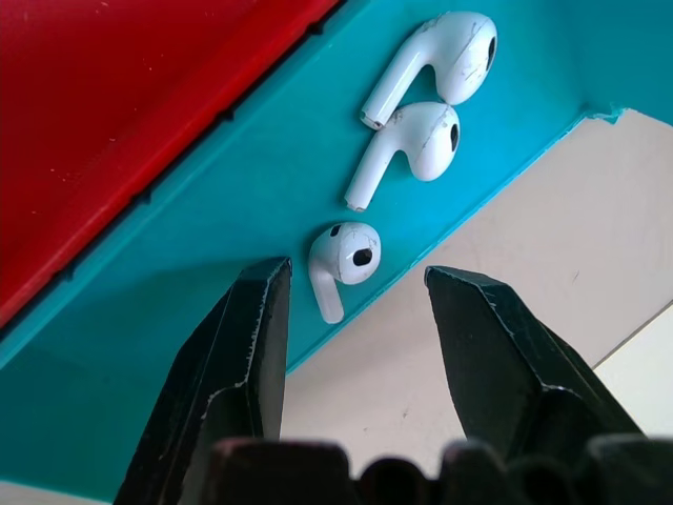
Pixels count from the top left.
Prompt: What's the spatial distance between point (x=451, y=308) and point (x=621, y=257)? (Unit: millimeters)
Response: 103 mm.

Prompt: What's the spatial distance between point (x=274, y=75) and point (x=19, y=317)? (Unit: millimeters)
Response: 57 mm.

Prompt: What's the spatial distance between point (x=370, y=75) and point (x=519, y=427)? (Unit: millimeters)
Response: 75 mm.

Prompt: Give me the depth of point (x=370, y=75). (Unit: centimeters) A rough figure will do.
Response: 9 cm.

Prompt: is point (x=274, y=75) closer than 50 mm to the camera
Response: No.

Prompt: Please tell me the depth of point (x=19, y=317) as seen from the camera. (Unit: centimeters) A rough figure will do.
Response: 7 cm.

